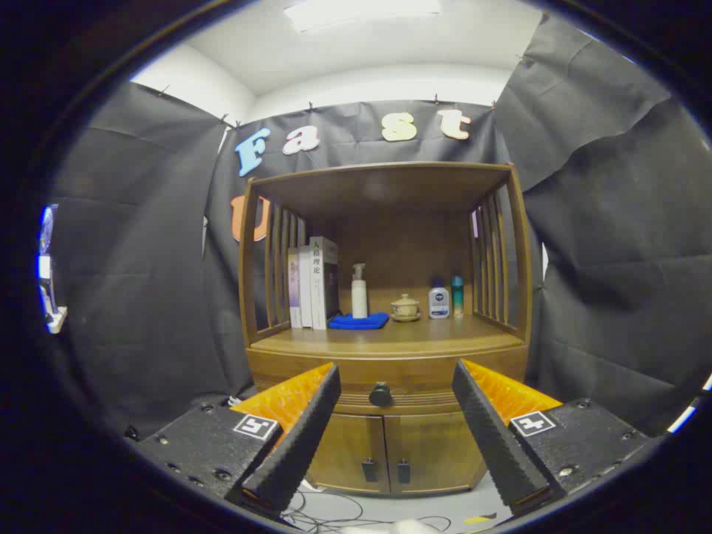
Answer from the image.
**How far from the camera would you say the surface at (231, 216) is? Reply in plain English.**
The surface at (231, 216) appears at a camera distance of 116.6 cm.

**Depth to the wooden cabinet at (390, 444), please. Reply in plain English.**
In camera coordinates, the wooden cabinet at (390, 444) has a depth of 34.4 cm.

**The surface at (363, 110) farther than the slim teal bottle at (457, 295) by? Reply in plain English.**
Measured from the camera, the surface at (363, 110) sits behind the slim teal bottle at (457, 295) by 50.7 cm.

**Compute the depth of the countertop at (434, 337) in camera coordinates. Reply in plain English.**
Seen from the camera, the countertop at (434, 337) lies at a depth of 46.4 cm.

